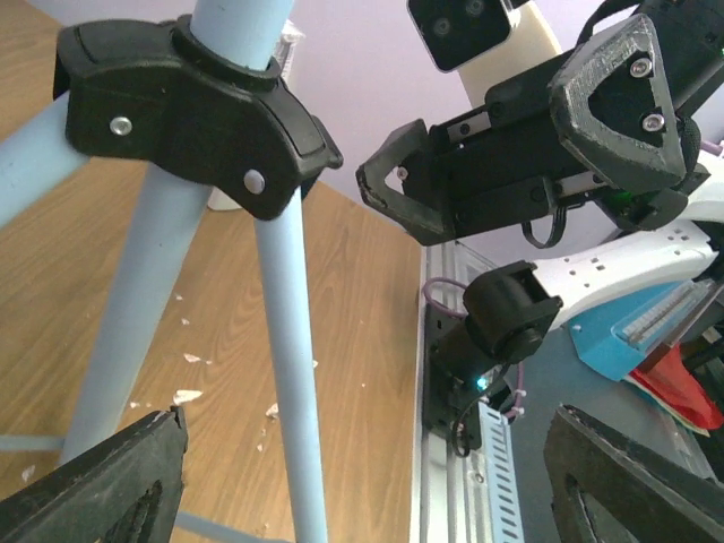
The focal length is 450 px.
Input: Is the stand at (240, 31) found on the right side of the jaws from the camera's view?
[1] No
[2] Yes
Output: 1
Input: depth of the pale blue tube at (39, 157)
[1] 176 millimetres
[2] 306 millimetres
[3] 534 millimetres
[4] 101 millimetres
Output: 4
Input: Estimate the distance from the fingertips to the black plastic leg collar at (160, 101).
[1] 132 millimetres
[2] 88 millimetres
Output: 2
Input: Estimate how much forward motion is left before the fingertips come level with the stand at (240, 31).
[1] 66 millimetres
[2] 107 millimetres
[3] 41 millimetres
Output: 3
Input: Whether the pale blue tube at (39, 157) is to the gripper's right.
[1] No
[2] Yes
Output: 1
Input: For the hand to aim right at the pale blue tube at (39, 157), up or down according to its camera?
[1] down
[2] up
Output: 2
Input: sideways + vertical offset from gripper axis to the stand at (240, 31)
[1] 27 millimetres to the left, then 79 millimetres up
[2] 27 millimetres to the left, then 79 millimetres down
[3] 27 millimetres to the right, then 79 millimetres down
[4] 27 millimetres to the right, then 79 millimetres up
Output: 1
